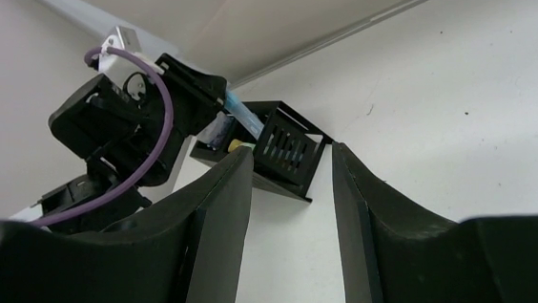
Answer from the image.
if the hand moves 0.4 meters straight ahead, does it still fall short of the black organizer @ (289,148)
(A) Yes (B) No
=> B
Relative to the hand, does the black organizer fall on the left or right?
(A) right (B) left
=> B
